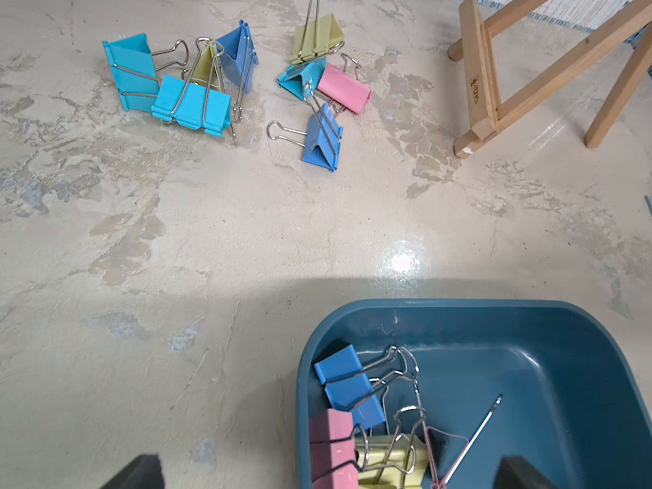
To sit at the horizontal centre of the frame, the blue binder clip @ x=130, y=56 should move right.
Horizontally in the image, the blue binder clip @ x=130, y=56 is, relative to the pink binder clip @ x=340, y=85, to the left.
